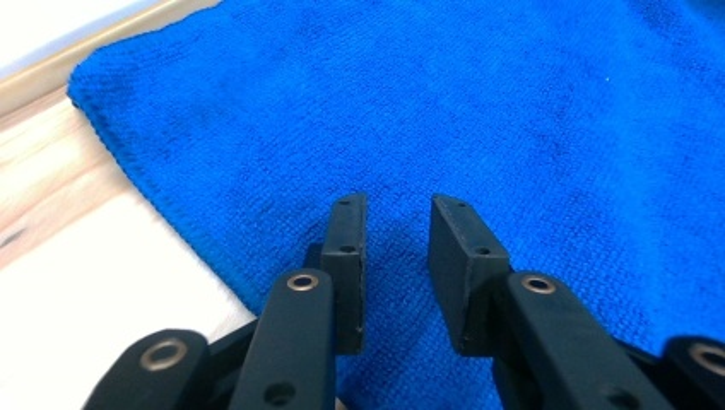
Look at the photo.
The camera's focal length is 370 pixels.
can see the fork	No
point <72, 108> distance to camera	13 cm
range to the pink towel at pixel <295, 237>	Pink towel not found
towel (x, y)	<515, 103>
